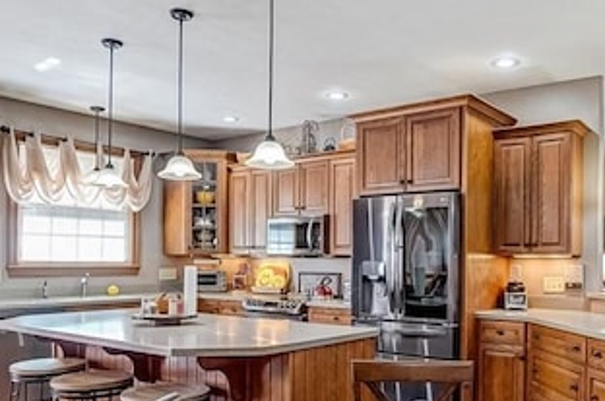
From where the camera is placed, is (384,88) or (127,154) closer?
(384,88)

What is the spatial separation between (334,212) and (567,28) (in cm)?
273

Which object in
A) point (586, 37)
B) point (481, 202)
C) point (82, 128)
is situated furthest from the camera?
point (82, 128)

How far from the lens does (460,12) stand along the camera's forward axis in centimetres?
355

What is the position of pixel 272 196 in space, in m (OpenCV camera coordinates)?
(-0.27, -0.02, 6.37)

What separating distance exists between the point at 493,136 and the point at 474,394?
2.00m

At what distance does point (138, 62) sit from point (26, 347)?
2.46m

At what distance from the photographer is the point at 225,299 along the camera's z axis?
6.27m

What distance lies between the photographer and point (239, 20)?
152 inches

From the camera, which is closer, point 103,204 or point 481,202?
point 481,202

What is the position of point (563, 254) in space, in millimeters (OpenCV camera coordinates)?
(1949, 398, 4361)

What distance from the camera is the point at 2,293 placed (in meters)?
5.70

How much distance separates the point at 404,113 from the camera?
4.72 m

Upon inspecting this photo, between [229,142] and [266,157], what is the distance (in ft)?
13.3

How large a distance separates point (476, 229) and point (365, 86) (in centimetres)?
155

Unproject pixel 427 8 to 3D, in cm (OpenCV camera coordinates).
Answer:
(71, -106, 353)

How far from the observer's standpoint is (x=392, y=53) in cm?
432

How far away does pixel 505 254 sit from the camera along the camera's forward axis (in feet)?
15.4

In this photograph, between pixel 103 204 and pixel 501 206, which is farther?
pixel 103 204

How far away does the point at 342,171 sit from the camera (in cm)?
578

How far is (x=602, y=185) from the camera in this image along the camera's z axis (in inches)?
181

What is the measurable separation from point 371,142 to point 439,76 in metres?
0.72

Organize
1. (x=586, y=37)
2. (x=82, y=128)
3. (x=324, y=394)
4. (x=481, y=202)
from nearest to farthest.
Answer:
(x=324, y=394), (x=586, y=37), (x=481, y=202), (x=82, y=128)
